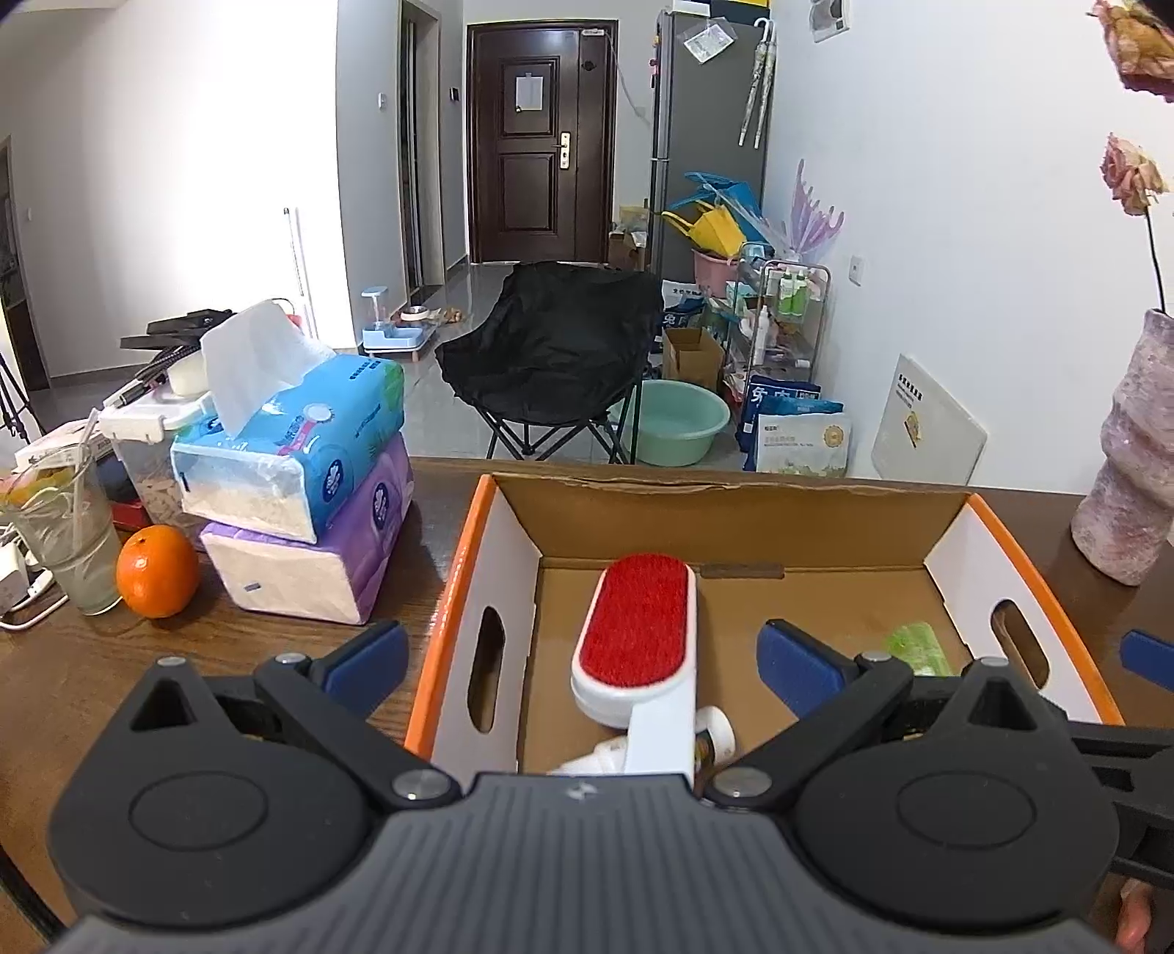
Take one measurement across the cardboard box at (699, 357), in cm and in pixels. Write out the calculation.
True span ~ 22.7 cm
Edges: (664, 349), (721, 363)
Apparent span = sqrt((721 - 664)**2 + (363 - 349)**2) = 59 px
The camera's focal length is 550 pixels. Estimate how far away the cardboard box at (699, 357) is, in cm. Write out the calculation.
Distance from the camera = focal length * true span / apparent span = 550 * 22.7 / 59 = 211.6 cm
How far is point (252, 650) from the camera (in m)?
0.279
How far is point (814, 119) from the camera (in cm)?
164.0
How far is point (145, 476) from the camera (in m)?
0.303
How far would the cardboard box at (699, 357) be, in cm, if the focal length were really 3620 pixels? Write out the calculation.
Distance from the camera = focal length * true span / apparent span = 3620 * 22.7 / 59 = 1392.8 cm
